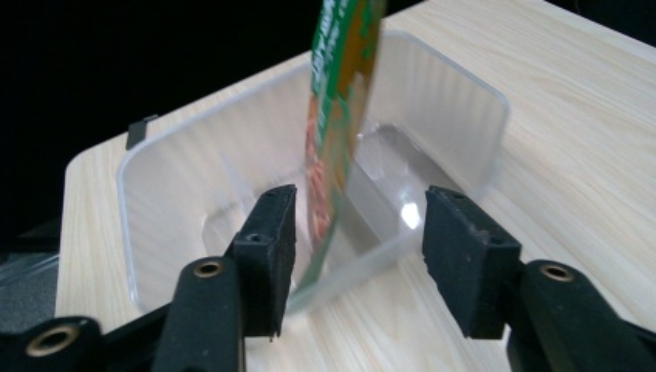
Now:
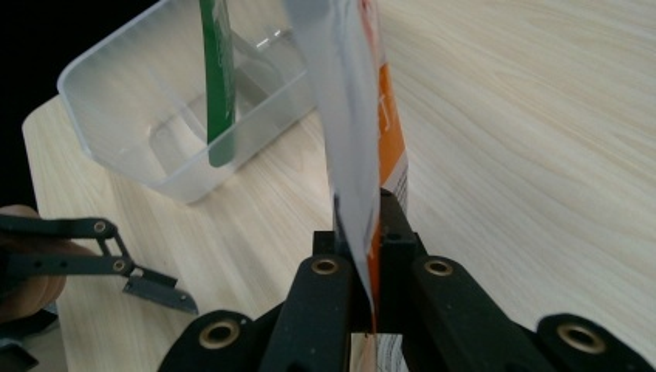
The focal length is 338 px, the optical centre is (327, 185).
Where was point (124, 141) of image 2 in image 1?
[174, 232]
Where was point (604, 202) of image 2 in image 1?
out of view
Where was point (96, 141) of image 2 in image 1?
[145, 264]
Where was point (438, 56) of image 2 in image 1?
[588, 211]
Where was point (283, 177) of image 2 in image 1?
[369, 339]
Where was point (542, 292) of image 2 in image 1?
out of view
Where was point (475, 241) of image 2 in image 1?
out of view
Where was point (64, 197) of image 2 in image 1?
[89, 278]
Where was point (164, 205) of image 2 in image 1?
hidden
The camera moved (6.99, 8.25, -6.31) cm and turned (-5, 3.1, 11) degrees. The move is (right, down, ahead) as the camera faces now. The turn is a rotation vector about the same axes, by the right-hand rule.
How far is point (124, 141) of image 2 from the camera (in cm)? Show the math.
Same point in image 1: (174, 232)
Lens distortion: small
Without the rotation = (174, 232) rotated by (5, -3.1, -11) degrees = (163, 234)
Shift in y = 234 − 141 = 93 px
Pixels from centre = 234 − 185 = 49 px
Depth = (focal length × move down − pixels from centre × move ahead) ÷ shift = (338 × 8.25 − 49 × (-6.31)) ÷ 93 = (2788.5 − (-309.19)) ÷ 93 = 3097.69 ÷ 93 = 33.3 cm
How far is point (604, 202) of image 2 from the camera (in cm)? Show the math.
Same point in image 1: out of view, so can't triangulate
Estimated depth ≈ 21.7 cm
